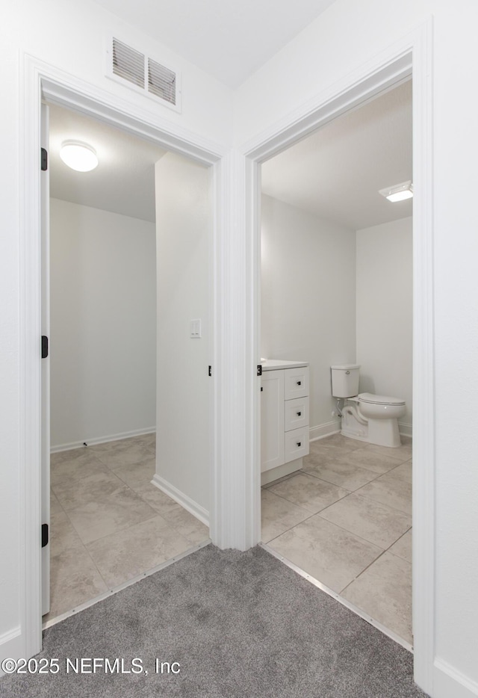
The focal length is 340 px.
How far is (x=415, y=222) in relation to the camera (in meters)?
1.10

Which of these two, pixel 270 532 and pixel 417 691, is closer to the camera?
pixel 417 691

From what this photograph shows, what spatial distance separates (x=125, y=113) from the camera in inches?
55.9

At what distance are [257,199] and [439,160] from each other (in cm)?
94

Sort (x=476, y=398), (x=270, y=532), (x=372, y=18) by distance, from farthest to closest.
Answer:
(x=270, y=532) → (x=372, y=18) → (x=476, y=398)

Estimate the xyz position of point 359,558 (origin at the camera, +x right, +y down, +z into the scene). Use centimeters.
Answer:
(62, 108, 174)

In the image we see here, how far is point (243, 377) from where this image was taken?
1749mm

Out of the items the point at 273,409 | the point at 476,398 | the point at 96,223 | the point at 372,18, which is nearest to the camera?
the point at 476,398

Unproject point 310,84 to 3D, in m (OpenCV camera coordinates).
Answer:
(0.30, -1.12, 1.43)

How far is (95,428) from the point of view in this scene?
3.63 meters

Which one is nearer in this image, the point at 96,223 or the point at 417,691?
the point at 417,691

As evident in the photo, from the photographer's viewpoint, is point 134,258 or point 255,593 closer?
point 255,593

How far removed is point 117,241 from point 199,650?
3632mm

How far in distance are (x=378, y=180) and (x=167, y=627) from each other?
3.33 m

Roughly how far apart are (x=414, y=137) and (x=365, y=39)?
1.57 feet

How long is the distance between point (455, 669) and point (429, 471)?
0.59 metres

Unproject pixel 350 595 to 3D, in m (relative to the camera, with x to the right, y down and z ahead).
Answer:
(0.49, 1.09, 1.49)

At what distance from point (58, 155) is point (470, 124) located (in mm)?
2663

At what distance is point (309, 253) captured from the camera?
365cm

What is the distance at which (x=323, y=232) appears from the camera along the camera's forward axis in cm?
381

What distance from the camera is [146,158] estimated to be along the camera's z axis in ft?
8.21

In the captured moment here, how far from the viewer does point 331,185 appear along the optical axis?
9.77 feet

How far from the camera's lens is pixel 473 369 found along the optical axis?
976mm
